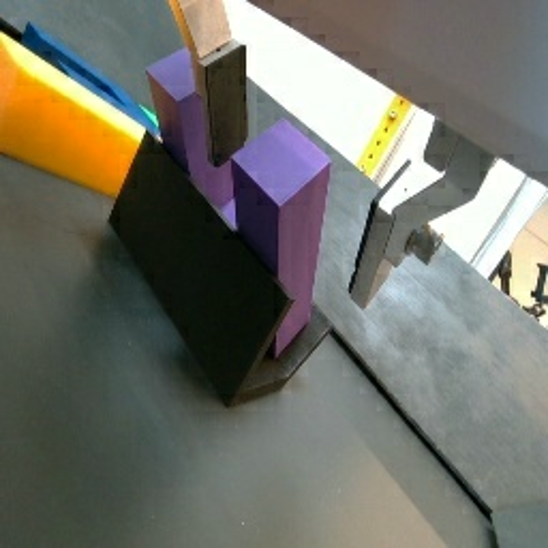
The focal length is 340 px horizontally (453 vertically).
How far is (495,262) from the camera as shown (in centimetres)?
50.2

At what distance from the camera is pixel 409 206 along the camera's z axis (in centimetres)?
9.6

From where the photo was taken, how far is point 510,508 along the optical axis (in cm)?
27.8

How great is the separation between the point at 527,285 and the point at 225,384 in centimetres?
308.9

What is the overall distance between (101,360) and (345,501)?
0.123 meters

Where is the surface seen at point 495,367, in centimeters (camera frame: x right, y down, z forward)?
(24.7, 7.4, 35.9)

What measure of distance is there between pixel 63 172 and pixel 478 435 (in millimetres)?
387

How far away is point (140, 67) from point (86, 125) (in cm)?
34.1

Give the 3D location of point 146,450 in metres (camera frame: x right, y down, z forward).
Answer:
(-0.039, 0.042, 0.108)

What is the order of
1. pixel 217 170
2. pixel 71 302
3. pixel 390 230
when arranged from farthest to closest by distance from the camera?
1. pixel 217 170
2. pixel 71 302
3. pixel 390 230

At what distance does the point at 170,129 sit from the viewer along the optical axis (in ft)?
0.574

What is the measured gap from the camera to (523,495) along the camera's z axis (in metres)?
0.300

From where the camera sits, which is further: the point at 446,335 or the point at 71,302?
the point at 446,335

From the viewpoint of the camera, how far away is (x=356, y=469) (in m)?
0.194

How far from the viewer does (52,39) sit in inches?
11.92

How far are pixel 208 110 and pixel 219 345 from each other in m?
0.079

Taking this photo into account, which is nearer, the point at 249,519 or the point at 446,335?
the point at 249,519

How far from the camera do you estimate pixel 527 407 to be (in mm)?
339

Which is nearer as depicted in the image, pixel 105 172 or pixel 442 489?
pixel 105 172

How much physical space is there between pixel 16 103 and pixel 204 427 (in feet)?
0.513

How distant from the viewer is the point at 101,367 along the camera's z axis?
0.120 metres

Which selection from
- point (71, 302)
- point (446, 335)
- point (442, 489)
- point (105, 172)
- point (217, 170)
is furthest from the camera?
point (446, 335)

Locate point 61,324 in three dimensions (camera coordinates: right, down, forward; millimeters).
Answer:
(-76, 13, 122)
